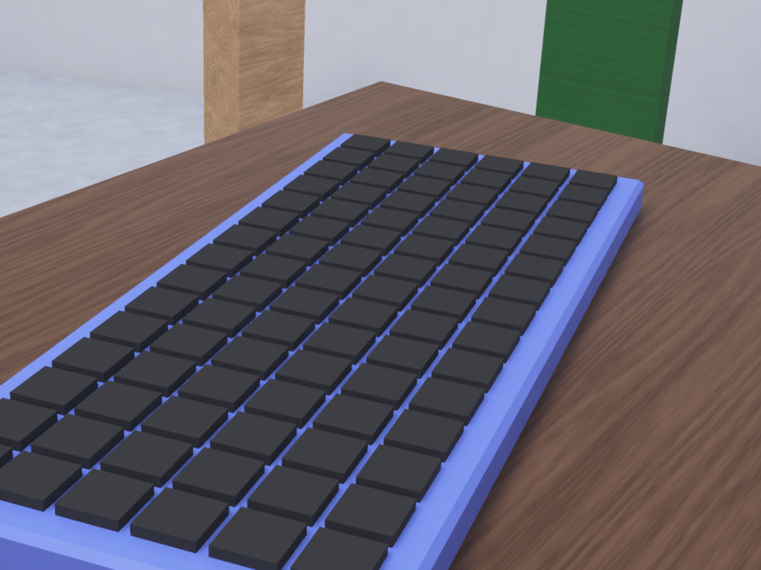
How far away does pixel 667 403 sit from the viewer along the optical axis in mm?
377

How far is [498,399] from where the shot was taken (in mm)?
345

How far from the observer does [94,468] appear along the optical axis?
0.985 ft

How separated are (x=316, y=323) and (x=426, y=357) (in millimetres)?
39

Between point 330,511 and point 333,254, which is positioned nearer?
point 330,511

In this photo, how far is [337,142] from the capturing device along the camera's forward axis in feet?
1.77

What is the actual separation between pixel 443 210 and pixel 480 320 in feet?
0.29

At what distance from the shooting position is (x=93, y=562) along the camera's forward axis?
0.28m

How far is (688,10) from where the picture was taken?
3371mm

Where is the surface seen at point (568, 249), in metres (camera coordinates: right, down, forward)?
(0.064, -0.012, 0.436)

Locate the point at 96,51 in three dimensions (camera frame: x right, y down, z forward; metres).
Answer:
(-0.860, -0.709, 3.921)

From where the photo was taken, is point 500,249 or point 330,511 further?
point 500,249

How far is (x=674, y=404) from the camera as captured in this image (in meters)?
0.38

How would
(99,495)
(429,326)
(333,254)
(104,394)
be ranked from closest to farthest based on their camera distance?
1. (99,495)
2. (104,394)
3. (429,326)
4. (333,254)

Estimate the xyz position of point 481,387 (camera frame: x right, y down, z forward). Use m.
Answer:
(0.027, 0.028, 0.348)

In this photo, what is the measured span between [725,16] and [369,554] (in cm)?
329.0

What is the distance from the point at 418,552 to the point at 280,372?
0.270 ft

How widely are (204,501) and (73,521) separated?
2.9 centimetres

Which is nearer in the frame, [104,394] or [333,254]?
[104,394]

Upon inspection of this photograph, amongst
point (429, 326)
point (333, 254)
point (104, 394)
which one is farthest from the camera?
point (333, 254)

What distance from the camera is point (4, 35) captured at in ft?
13.10

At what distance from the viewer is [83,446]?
0.31m

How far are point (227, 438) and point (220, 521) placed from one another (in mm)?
32
